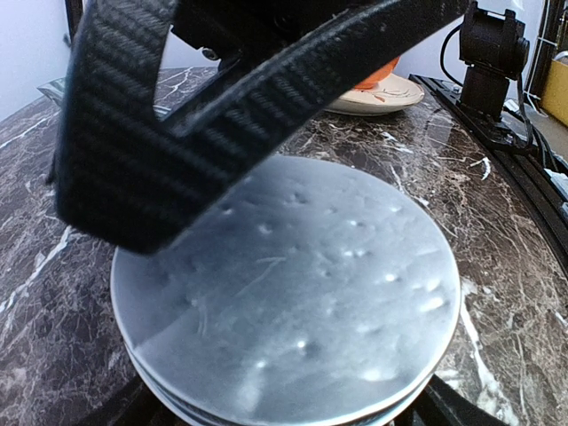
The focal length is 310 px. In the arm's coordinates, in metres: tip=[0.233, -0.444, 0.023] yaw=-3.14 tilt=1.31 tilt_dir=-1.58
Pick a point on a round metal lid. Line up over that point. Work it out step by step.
Round metal lid: pixel (303, 306)
Spot straight below the gripper: (283, 376)
Error right in the picture ≈ 0.002 m
Error up in the picture ≈ -0.005 m (measured parallel to the ground, though from here the point appears above the landing spot)
Picture right, in the arm's axes = (cos(yaw), sin(yaw)) = (cos(-3.14), sin(-3.14)) = (-1.000, -0.002)
Picture up, in the arm's axes = (-sin(yaw), cos(yaw)) = (0.002, -1.000)
Move = error right × picture right + error up × picture up = 0.002 × (-1.000, -0.002) + (-0.005) × (0.002, -1.000) = (-0.002, 0.005) m
New position = tip + move = (0.233, -0.444) + (-0.002, 0.005) = (0.231, -0.439) m
Distance to move = √((-0.002)² + 0.005²) = 0.005 m
Lined up already (within 0.02 m)? 0.005 < 0.02, so yes
